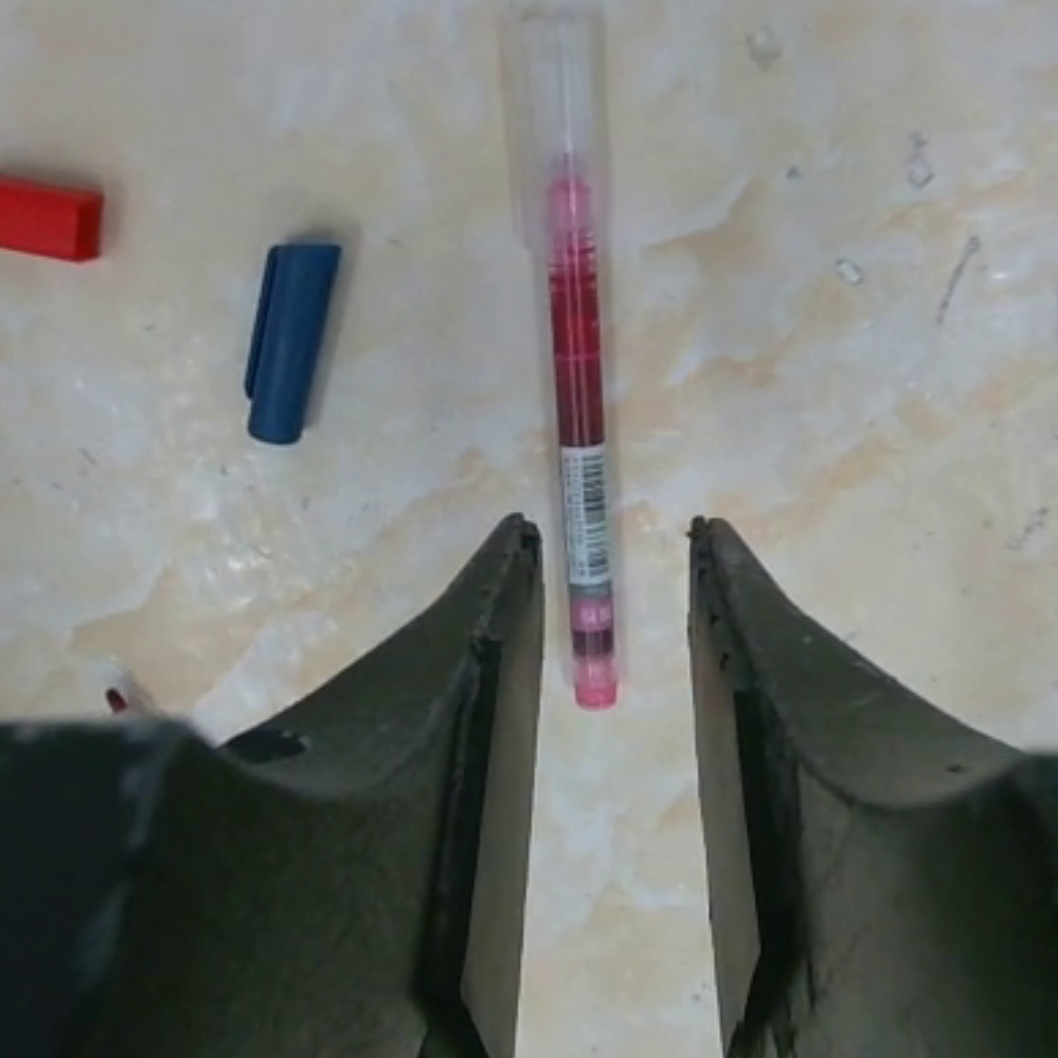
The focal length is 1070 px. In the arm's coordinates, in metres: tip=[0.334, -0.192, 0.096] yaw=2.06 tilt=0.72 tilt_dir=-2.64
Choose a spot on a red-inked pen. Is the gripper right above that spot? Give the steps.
Red-inked pen: at (554, 47)
Where the gripper would land: (627, 448)
Gap right in the picture: about -0.014 m
Gap up in the picture: about 0.080 m
Picture right, in the arm's axes = (cos(yaw), sin(yaw)) = (cos(2.06), sin(2.06)) = (-0.470, 0.883)
Picture up, in the arm's axes = (-sin(yaw), cos(yaw)) = (-0.883, -0.470)
Move = gap right * picture right + gap up * picture up = -0.014 * (-0.470, 0.883) + 0.080 * (-0.883, -0.470) = (-0.064, -0.050) m
Target = tip + move = (0.334, -0.192) + (-0.064, -0.050) = (0.270, -0.242) m
Distance to move = sqrt((-0.064)^2 + (-0.050)^2) = 0.081 m
Lined up (within 0.02 m)? 0.081 >= 0.02, so no
